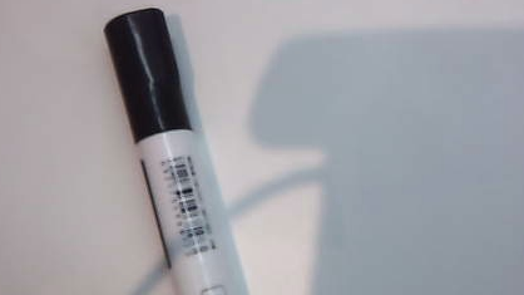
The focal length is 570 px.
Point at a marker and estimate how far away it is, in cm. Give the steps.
Location: (137, 35)
Endpoints: (171, 271), (228, 256)
Apparent size = √((228 − 171)² + (271 − 256)²) = 59 px
Real size ≈ 1.4 cm
Distance from the camera = focal length × real size ÷ apparent size = 570 × 1.4 ÷ 59 = 13.5 cm
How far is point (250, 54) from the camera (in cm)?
14.6
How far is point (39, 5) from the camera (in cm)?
15.8
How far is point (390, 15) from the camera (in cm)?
13.9
